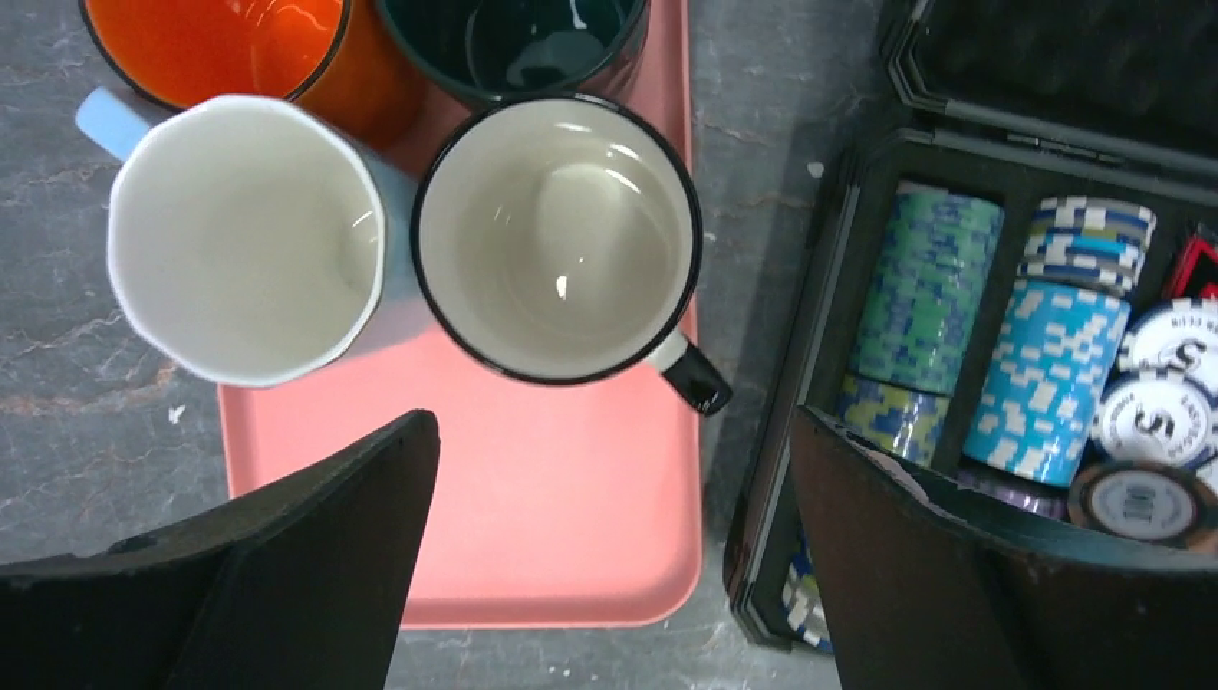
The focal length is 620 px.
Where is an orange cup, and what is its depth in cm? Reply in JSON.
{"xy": [216, 43], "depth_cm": 25.2}
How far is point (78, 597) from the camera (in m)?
0.050
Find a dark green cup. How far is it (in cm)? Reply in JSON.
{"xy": [517, 36], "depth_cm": 27.1}
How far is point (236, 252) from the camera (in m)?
0.206
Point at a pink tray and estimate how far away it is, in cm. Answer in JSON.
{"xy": [546, 531], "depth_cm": 29.5}
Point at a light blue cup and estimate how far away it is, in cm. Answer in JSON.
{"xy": [244, 237], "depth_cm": 20.8}
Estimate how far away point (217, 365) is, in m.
0.179
